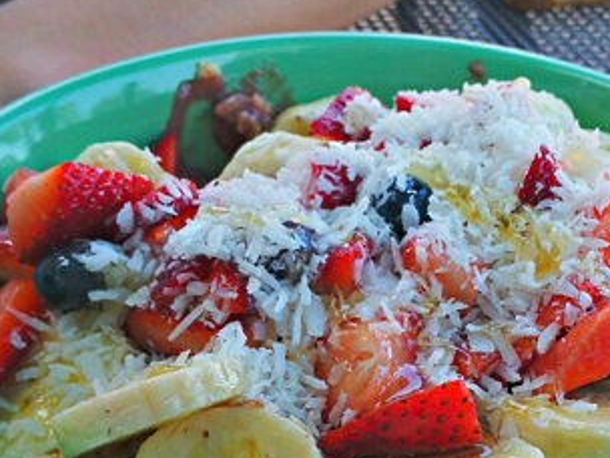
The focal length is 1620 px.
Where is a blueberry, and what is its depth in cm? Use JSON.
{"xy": [67, 278], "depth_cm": 30.2}
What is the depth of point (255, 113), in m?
0.375
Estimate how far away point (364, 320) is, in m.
0.289
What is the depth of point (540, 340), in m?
0.290
